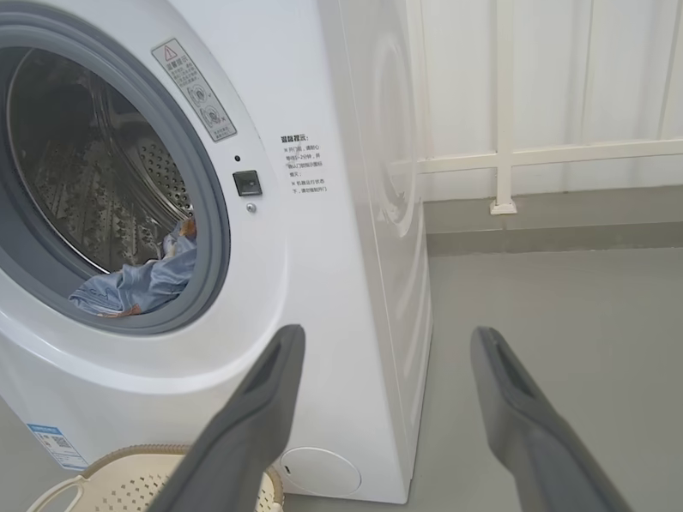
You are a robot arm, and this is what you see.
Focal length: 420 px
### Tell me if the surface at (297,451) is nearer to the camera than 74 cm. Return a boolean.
true

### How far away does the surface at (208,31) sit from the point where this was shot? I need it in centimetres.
About 30.7 cm from the camera.

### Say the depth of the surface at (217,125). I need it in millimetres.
Looks like 358 mm.

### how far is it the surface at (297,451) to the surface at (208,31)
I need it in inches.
That's roughly 18.0 in.

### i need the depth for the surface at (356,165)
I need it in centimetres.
I'd estimate 35.2 cm.

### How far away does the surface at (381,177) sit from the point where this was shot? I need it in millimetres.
Looks like 429 mm.

